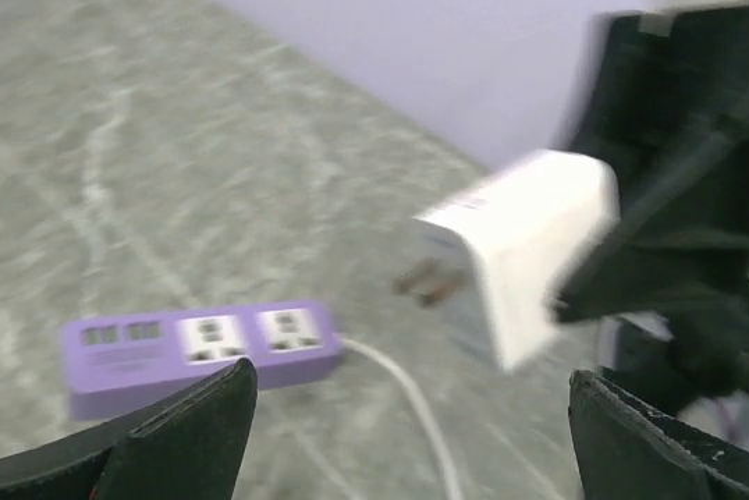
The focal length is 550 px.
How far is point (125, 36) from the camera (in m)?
0.544
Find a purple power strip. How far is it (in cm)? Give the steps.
Position in the image: (125, 362)
Edges: (64, 373), (337, 335)
Size in the image = sqrt((337 - 64)**2 + (373 - 335)**2) = 276 px
Actual size ~ 15.7 cm
Distance = focal length * actual size / size in the image = 550 * 15.7 / 276 = 31.3 cm
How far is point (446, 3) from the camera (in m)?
0.611
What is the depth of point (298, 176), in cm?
51.8
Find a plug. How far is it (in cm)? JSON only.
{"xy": [497, 244], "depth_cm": 15.1}
